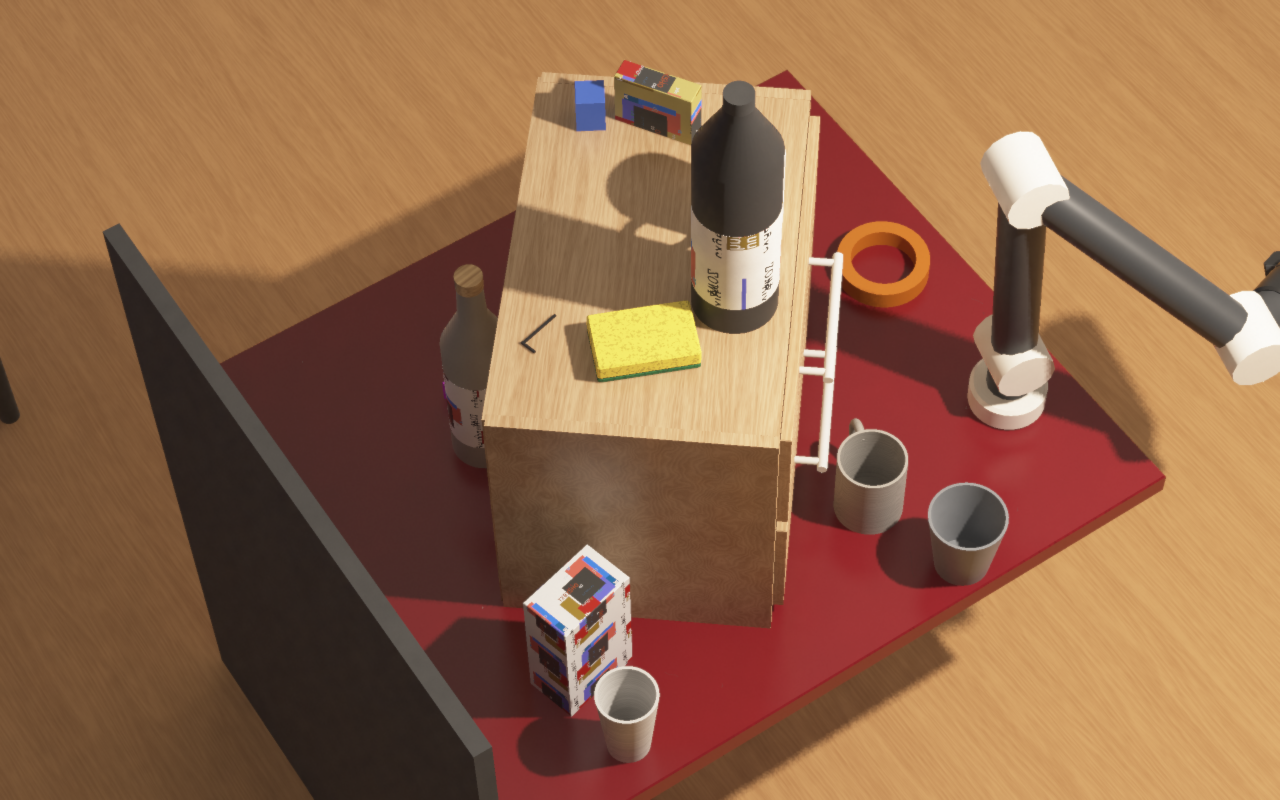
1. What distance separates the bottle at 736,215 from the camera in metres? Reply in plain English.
Measured from the camera, the bottle at 736,215 is 2.61 meters away.
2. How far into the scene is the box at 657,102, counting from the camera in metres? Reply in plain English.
The photo places the box at 657,102 at a depth of 2.87 meters.
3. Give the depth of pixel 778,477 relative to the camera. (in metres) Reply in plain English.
Seen from the camera, pixel 778,477 lies at a depth of 2.76 meters.
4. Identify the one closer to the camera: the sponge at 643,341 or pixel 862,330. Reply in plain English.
Of the sponge at 643,341 and pixel 862,330, the camera is closer to the sponge at 643,341.
